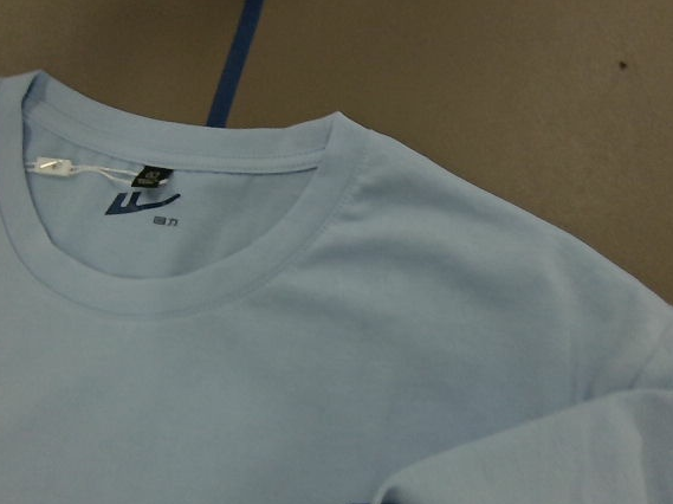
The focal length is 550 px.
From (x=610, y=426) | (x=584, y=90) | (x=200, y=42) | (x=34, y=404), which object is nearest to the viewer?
(x=610, y=426)

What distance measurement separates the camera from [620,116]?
25.2 centimetres

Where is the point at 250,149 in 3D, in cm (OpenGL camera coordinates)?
(-4.2, 5.0, -26.3)

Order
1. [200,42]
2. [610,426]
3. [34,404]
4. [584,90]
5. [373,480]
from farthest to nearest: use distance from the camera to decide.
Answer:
1. [200,42]
2. [584,90]
3. [34,404]
4. [373,480]
5. [610,426]

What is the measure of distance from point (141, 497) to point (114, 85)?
197 mm

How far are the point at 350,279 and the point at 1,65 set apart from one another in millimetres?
223

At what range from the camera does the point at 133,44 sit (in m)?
0.285

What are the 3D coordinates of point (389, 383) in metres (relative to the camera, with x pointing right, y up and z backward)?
(0.022, -0.054, -0.227)

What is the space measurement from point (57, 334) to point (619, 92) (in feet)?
0.921

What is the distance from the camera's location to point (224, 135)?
266 millimetres

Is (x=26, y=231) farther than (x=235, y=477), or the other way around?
(x=26, y=231)

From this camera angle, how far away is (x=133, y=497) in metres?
0.222

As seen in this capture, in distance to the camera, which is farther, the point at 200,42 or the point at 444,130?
the point at 200,42

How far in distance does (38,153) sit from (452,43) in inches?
8.45

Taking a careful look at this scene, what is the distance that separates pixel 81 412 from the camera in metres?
0.234

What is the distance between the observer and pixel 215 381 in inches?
9.18

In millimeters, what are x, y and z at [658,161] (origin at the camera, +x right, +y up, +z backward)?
(143, 40, -245)

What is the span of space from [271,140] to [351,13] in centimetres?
8.1

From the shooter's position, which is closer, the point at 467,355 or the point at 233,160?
the point at 467,355

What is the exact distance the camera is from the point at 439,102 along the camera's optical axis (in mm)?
262

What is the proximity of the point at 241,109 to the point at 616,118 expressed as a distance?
177 millimetres

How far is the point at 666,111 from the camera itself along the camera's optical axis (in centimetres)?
25.1

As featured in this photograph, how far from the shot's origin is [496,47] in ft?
0.877
